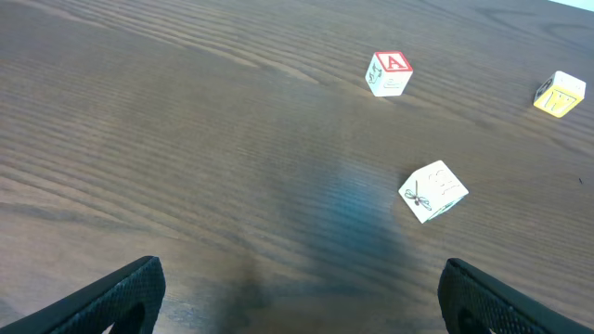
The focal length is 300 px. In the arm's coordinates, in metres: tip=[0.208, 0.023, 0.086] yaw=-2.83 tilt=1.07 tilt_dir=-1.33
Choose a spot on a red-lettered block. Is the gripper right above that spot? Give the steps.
Red-lettered block: at (388, 74)
Where the gripper would land: (273, 320)
Error right in the picture ~ 0.090 m
Error up in the picture ~ 0.202 m
Picture right, in the arm's axes = (cos(yaw), sin(yaw)) = (cos(-2.83), sin(-2.83)) = (-0.952, -0.307)
Picture up, in the arm's axes = (-sin(yaw), cos(yaw)) = (0.307, -0.952)
Move = error right * picture right + error up * picture up = 0.090 * (-0.952, -0.307) + 0.202 * (0.307, -0.952) = (-0.024, -0.220) m
Goal = tip + move = (0.208, 0.023) + (-0.024, -0.220) = (0.184, -0.197) m
Length of the move = sqrt((-0.024)**2 + (-0.220)**2) = 0.221 m
Lined up (within 0.02 m)? 0.221 >= 0.02, so no
